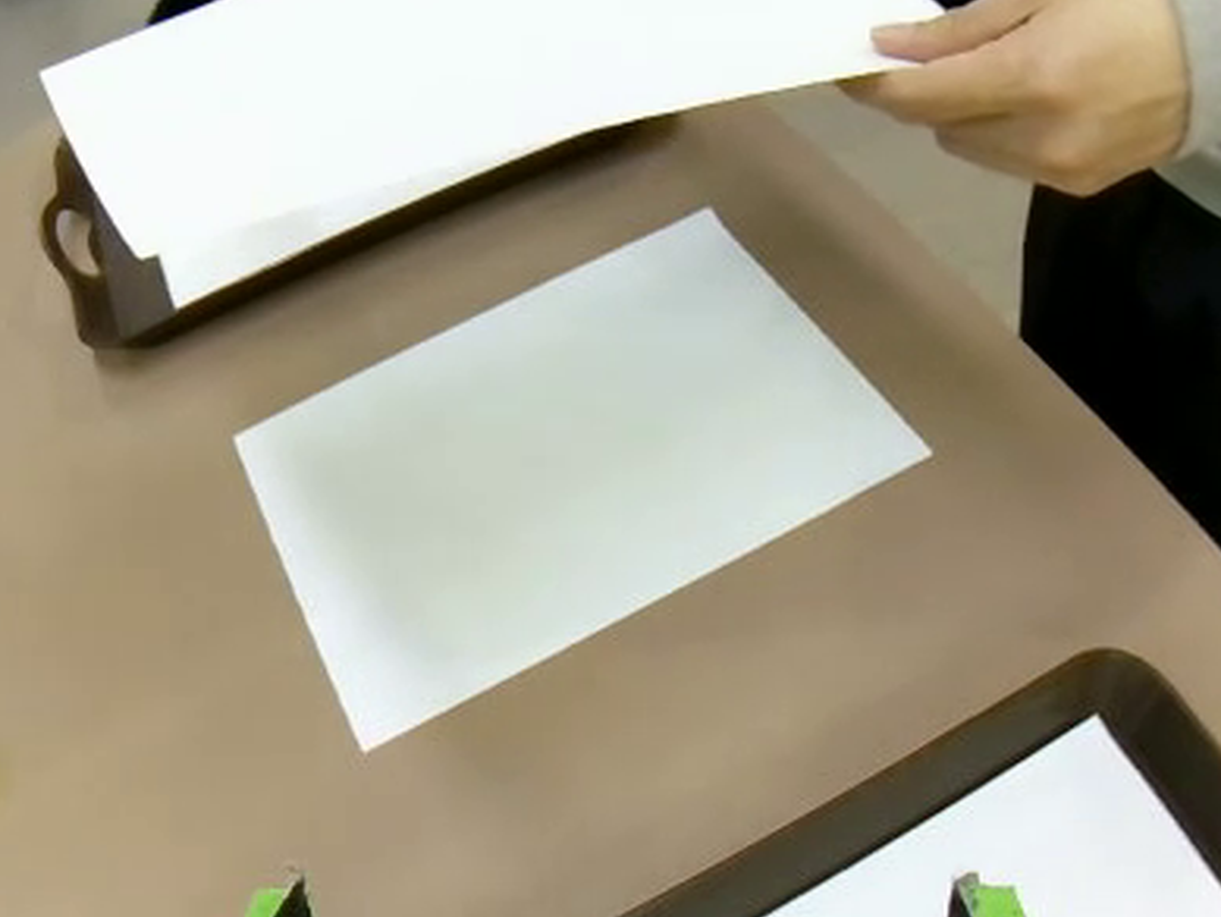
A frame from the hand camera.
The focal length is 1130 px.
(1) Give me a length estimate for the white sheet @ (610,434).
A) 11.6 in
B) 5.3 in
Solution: A
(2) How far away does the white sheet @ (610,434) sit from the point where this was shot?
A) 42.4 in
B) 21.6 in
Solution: B
